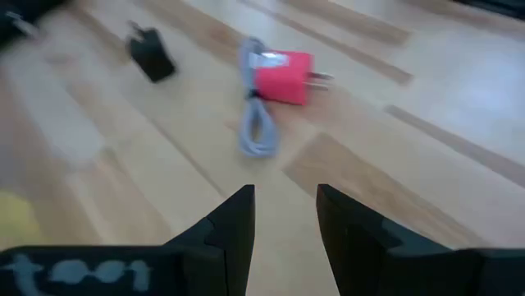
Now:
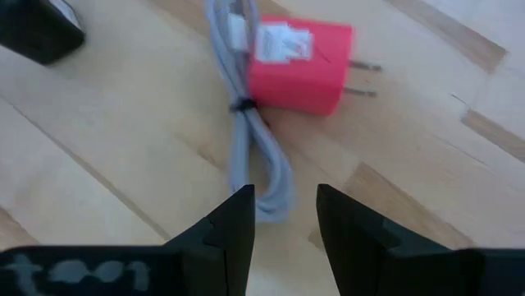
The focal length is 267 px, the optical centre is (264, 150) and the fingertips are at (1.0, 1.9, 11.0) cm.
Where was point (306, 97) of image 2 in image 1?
[286, 87]
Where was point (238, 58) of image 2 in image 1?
[251, 71]
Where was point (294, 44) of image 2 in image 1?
[279, 60]
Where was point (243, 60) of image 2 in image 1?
[253, 72]
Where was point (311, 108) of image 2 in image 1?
[290, 98]
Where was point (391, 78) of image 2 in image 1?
[340, 86]
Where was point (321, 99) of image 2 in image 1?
[294, 90]
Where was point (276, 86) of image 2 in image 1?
[270, 81]
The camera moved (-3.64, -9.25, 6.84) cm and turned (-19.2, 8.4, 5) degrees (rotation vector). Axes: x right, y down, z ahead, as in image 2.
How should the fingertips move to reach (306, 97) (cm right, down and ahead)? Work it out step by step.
In image 1: (286, 87)
Lens distortion: small
Without the rotation = (286, 87) rotated by (19.2, -8.4, -5) degrees = (236, -20)
Disparity in y = -20 − 97 = -117 px
Pixels from centre = -20 − 150 = -170 px
Depth = (focal length × move down − pixels from centre × move ahead) ÷ disparity = (267 × (-9.25) − (-170) × 6.84) ÷ (-117) = (-2469.75 − (-1162.8)) ÷ (-117) = -1306.95 ÷ (-117) = 11.2 cm
Right of the camera = (x − centre x) × depth ÷ focal length = (306 − 264) × 11.2 ÷ 267 = 1.8 cm
Down from the camera = (y − centre y) × depth ÷ focal length = (97 − 150) × 11.2 ÷ 267 = -2.2 cm
Offset = (right, down, depth) − fingertips = (1.8, -2.2, 11.2) − (1.0, 1.9, 11.0) = (0.8, -4.1, 0.2) cm
Would the fingertips close on that exact spot? no
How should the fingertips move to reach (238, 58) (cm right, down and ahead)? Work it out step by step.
In image 1: (251, 71)
Lens distortion: small
Without the rotation = (251, 71) rotated by (19.2, -8.4, -5) degrees = (192, -41)
Disparity in y = -41 − 58 = -99 px
Pixels from centre = -41 − 150 = -191 px
Depth = (focal length × move down − pixels from centre × move ahead) ÷ disparity = (267 × (-9.25) − (-191) × 6.84) ÷ (-99) = (-2469.75 − (-1306.44)) ÷ (-99) = -1163.31 ÷ (-99) = 11.8 cm
Right of the camera = (x − centre x) × depth ÷ focal length = (238 − 264) × 11.8 ÷ 267 = -1.1 cm
Down from the camera = (y − centre y) × depth ÷ focal length = (58 − 150) × 11.8 ÷ 267 = -4.1 cm
Offset = (right, down, depth) − fingertips = (-1.1, -4.1, 11.8) − (1.0, 1.9, 11.0) = (-2.1, -6.0, 0.8) cm
Would the fingertips close on that exact spot? no
